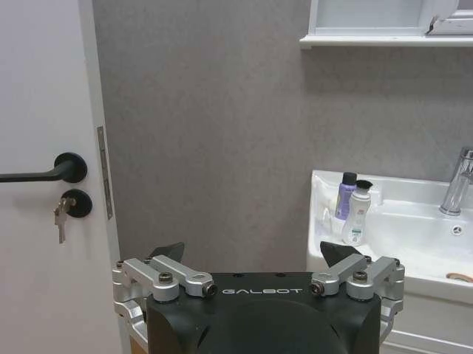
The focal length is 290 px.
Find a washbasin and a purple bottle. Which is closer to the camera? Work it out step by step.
Washbasin: at (408, 228), depth ≈ 81.5 cm
Purple bottle: at (347, 180), depth ≈ 74.0 cm
Depths: 74.0 < 81.5
Closer: purple bottle
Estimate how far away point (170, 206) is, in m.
1.15
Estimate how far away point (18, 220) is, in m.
0.52
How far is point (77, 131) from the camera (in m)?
0.47
